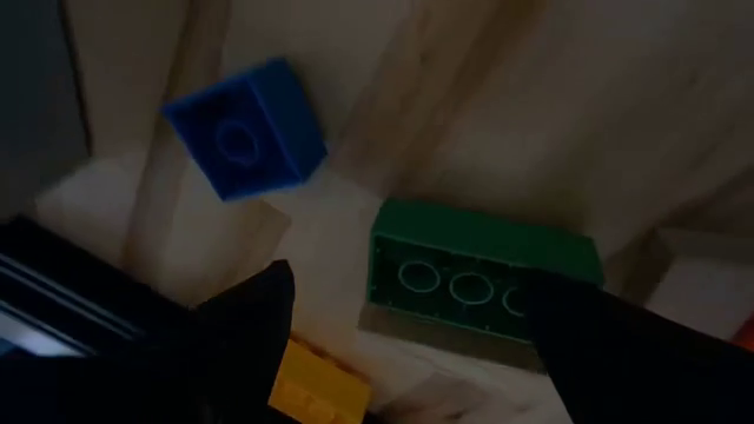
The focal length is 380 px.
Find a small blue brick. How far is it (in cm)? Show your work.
Pixel: (244, 123)
Edges: (196, 160), (311, 110)
Span in the image = sqrt((311 - 196)**2 + (160 - 110)**2) = 125 px
Physical span ~ 3.6 cm
Depth = focal length * physical span / span in the image = 380 * 3.6 / 125 = 10.9 cm
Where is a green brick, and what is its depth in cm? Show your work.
Pixel: (454, 257)
Edges: (472, 329), (495, 218)
Span in the image = sqrt((495 - 472)**2 + (329 - 218)**2) = 113 px
Physical span ~ 3.5 cm
Depth = focal length * physical span / span in the image = 380 * 3.5 / 113 = 11.8 cm
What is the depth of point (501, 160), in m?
0.11
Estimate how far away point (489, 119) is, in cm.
10.3
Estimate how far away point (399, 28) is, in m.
0.10
